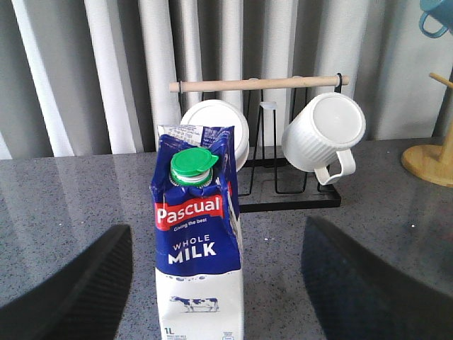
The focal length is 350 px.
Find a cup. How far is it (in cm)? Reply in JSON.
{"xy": [321, 136], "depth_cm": 41.3}
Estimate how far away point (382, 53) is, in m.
0.652
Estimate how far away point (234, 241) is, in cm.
25.7
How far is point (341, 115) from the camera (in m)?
0.428
